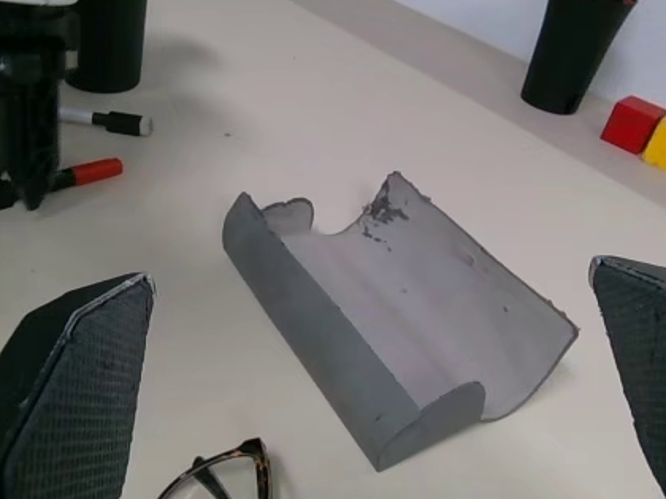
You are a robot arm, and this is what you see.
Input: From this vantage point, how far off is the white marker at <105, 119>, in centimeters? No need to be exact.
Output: 42
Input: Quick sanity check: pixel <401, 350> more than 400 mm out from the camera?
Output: no
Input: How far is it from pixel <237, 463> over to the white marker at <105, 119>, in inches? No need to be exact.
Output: 11
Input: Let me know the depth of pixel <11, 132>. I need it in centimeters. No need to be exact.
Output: 31
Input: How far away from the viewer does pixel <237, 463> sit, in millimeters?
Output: 240
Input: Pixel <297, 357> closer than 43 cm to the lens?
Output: yes
